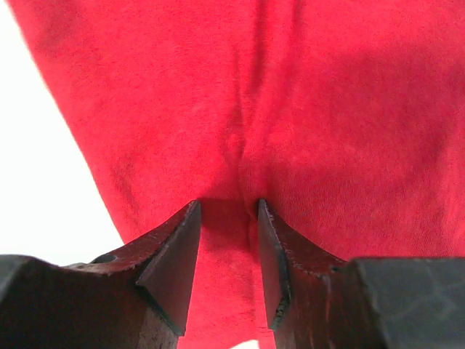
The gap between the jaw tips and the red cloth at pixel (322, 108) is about 67 mm.
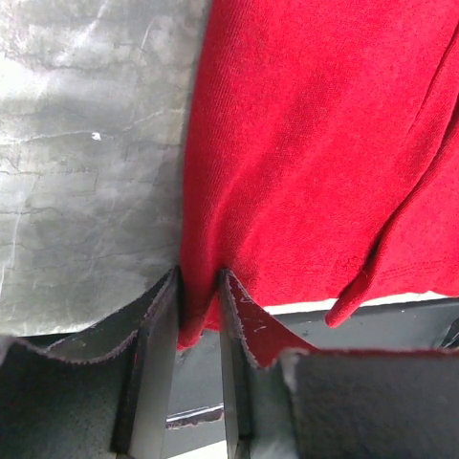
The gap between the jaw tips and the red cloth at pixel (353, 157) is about 78 mm.
